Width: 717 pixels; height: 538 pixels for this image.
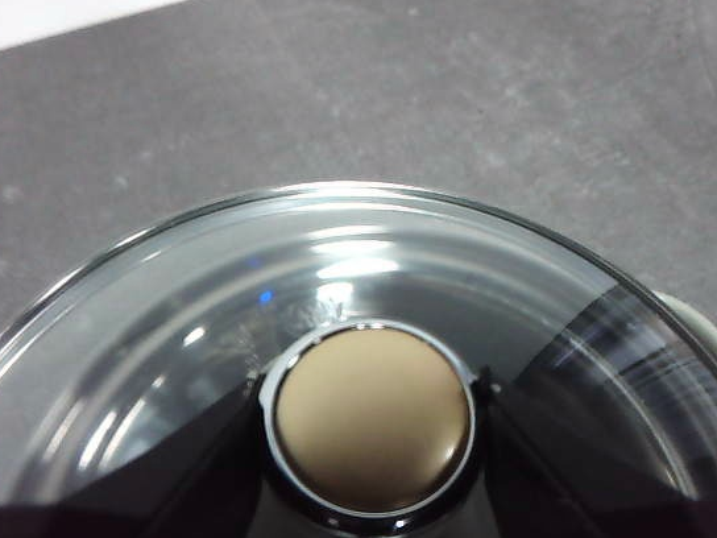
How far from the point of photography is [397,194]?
187 millimetres

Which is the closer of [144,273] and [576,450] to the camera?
[576,450]

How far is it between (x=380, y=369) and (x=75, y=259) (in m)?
0.376

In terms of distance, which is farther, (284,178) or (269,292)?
(284,178)

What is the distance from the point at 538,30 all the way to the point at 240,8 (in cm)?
29.7

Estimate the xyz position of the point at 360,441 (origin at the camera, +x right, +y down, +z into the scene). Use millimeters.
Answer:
(0, 30, 104)

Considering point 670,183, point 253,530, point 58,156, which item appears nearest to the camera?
point 253,530

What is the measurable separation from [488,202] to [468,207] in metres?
0.272

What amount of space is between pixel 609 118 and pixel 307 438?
18.70 inches

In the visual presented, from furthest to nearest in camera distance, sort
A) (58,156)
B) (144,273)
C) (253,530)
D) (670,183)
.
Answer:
(58,156) → (670,183) → (144,273) → (253,530)

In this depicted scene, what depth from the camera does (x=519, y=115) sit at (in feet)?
1.652

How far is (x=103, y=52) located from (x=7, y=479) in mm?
526

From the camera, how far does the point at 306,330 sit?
0.561 ft

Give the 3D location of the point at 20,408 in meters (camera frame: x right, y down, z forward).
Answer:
(-0.085, 0.035, 0.153)

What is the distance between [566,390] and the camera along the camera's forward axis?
160mm

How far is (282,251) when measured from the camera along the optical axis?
17.7cm

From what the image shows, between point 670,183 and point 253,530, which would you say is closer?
point 253,530

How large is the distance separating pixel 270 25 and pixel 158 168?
21.0 centimetres

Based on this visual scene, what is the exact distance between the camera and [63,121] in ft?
1.699

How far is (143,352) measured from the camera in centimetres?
16.4

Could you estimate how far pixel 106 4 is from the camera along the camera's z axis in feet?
1.944

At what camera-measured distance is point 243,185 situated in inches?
18.26

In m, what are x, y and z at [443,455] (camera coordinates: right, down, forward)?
(0.015, 0.032, 0.103)
